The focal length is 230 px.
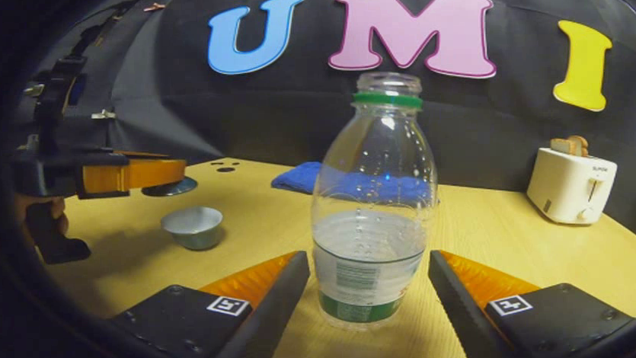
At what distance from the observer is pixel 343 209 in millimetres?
108

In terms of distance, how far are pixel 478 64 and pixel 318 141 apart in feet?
1.55

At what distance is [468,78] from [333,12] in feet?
1.21

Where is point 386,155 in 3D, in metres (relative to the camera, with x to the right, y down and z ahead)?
(0.030, -0.012, 0.100)

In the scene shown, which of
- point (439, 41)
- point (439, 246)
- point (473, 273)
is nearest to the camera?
point (473, 273)

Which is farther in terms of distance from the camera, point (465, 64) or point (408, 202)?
point (465, 64)

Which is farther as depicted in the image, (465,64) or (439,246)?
(465,64)

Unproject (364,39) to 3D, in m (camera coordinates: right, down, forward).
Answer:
(0.084, -0.363, 0.427)

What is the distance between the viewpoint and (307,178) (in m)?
0.50

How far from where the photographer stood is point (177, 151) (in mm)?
631

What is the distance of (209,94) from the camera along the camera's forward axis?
0.59 m

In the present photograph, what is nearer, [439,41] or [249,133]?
[439,41]

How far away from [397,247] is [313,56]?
1.797 ft

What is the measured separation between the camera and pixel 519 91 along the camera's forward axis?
33.3 centimetres

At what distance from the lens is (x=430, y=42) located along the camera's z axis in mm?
373

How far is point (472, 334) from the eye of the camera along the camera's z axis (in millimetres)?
52

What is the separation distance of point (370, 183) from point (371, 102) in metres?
0.04

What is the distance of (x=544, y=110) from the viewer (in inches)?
12.42

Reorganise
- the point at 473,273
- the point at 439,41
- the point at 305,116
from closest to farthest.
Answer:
the point at 473,273 < the point at 439,41 < the point at 305,116

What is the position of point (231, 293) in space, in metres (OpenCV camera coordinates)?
(-0.046, 0.061, 0.090)

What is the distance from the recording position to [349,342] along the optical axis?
0.420 feet

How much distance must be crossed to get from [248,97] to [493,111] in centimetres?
66.3

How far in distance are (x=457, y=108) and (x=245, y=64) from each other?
0.59m
